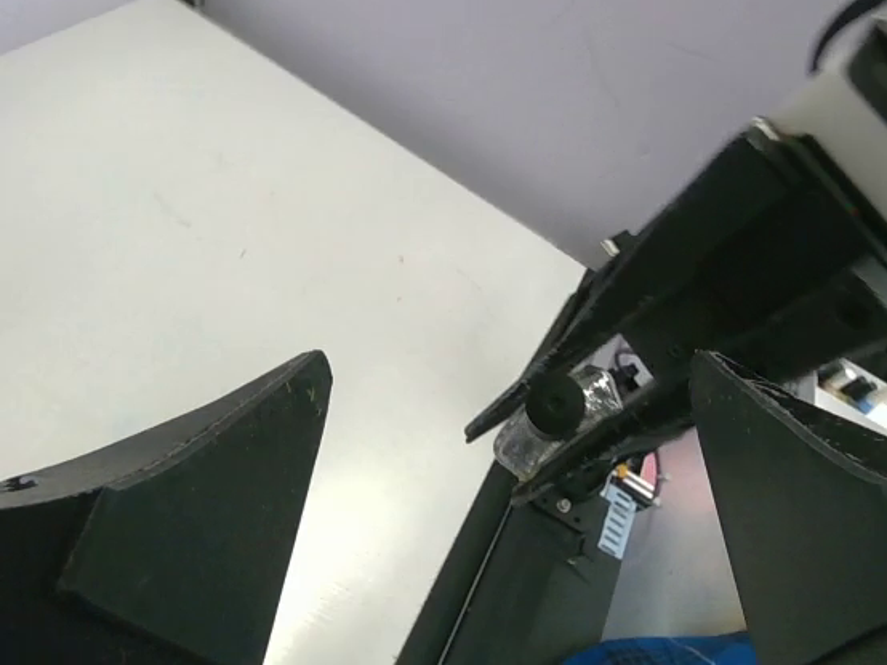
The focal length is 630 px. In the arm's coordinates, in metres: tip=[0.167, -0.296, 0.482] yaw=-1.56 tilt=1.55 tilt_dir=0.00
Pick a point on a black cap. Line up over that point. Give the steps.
Black cap: at (556, 407)
Where the gripper would land: (278, 647)
Offset right in the picture ≈ 0.014 m
Offset up in the picture ≈ -0.007 m (as if seen from straight overhead; perspective puts the point's pixel above the landing spot)
Picture right, in the arm's axes = (cos(yaw), sin(yaw)) = (cos(-1.56), sin(-1.56)) = (0.011, -1.000)
Picture up, in the arm's axes = (-sin(yaw), cos(yaw)) = (1.000, 0.011)
Move = offset right · picture right + offset up · picture up = 0.014 · (0.011, -1.000) + (-0.007) · (1.000, 0.011) = (-0.007, -0.014) m
Goal = tip + move = (0.167, -0.296) + (-0.007, -0.014) = (0.160, -0.310) m
Length of the move = √((-0.007)² + (-0.014)²) = 0.016 m
Lined up to begin with (within 0.02 m)? 0.016 < 0.02, so yes
